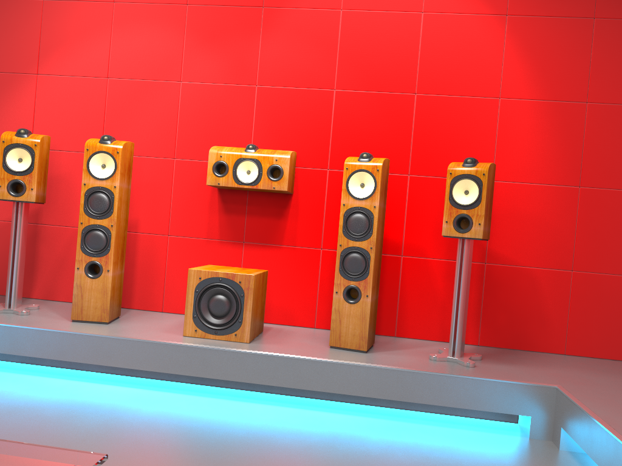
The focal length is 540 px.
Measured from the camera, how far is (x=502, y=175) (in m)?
3.24

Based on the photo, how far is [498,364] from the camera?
2785 mm

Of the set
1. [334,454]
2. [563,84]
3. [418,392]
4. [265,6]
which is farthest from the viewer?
[265,6]

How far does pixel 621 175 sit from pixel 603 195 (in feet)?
0.51

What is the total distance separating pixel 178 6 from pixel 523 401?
3.07 m

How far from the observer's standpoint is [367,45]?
3.34 m

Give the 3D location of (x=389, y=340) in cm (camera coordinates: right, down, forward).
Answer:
(47, 64, 321)

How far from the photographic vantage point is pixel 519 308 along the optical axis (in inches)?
127

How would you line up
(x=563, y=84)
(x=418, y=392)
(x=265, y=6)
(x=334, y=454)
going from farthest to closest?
(x=265, y=6), (x=563, y=84), (x=418, y=392), (x=334, y=454)

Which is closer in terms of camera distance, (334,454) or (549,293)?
(334,454)

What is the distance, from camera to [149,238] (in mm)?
3507

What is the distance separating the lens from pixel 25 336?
2.76 m

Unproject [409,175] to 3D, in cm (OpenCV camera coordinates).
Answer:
(60, -35, 332)

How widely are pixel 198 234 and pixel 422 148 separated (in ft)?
4.96

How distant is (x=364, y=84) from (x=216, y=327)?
1.72m

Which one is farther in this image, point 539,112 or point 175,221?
point 175,221

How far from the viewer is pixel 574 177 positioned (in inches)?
126

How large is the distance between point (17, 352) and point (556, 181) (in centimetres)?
313

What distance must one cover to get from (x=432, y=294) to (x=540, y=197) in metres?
0.87

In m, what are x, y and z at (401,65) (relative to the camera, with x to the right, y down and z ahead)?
(0.55, -1.03, 3.31)

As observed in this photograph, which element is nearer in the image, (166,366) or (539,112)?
(166,366)

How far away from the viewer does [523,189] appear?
322 cm

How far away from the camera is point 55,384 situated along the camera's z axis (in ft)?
8.74
